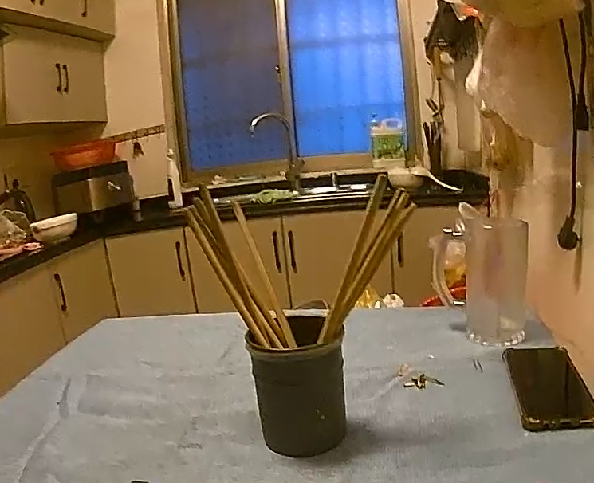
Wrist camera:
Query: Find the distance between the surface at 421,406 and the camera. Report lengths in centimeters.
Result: around 43.3 centimeters
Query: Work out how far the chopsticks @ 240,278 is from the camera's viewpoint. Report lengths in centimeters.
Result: around 40.6 centimeters
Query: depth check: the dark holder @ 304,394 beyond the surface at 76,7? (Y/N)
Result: N
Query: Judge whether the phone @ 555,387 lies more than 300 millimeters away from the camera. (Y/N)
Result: Y
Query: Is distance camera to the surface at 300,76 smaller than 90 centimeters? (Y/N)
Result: N
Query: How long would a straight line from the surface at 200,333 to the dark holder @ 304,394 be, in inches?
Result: around 14.0 inches
